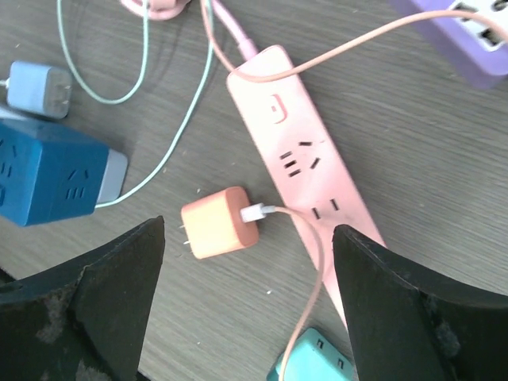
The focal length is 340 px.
(1) If this image were a map with north pointing down, which of the pink power strip or the orange plug adapter would lie further north?
[a] the pink power strip [b] the orange plug adapter
Solution: [b]
(2) Cropping away the upper part of the picture bit by bit, which of the orange plug adapter or the pink power strip is the last to remain?
[a] the pink power strip [b] the orange plug adapter
Solution: [b]
